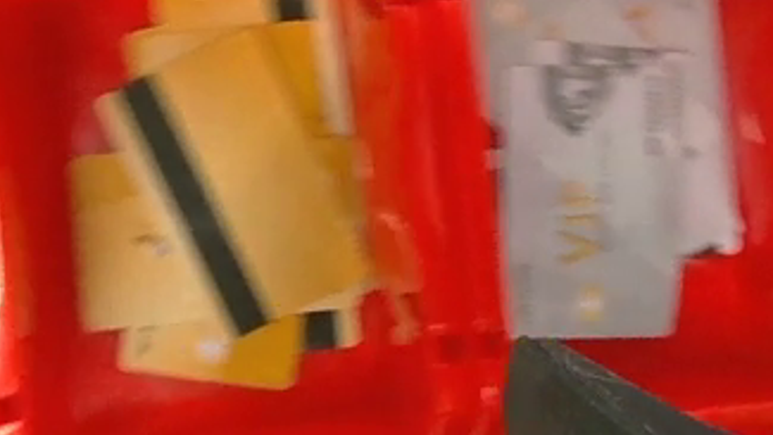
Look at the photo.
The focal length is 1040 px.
Which half of the photo would a careless crop have to discard to lose the card at (203,124), left or right?
(1) right (2) left

2

If a grasp were aimed at the exact centre of this view, on which side of the gripper would the card at (203,124) be, left or right?
(1) left (2) right

1

